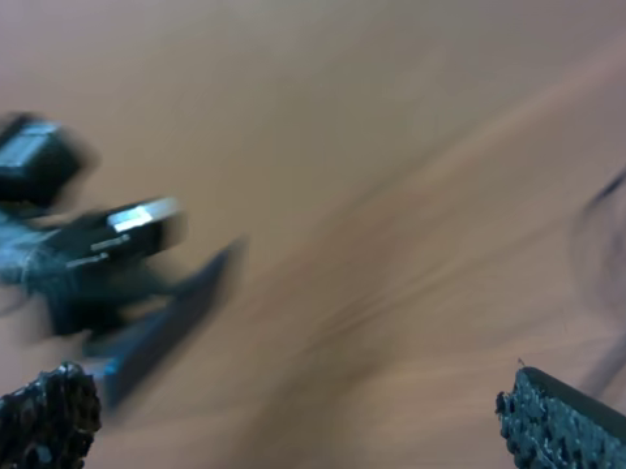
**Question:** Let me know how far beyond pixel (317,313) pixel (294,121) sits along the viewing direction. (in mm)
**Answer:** 143 mm, approximately.

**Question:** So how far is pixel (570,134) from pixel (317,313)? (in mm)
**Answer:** I'd say 342 mm.

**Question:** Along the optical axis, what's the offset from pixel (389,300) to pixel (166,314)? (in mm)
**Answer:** Just about -139 mm.

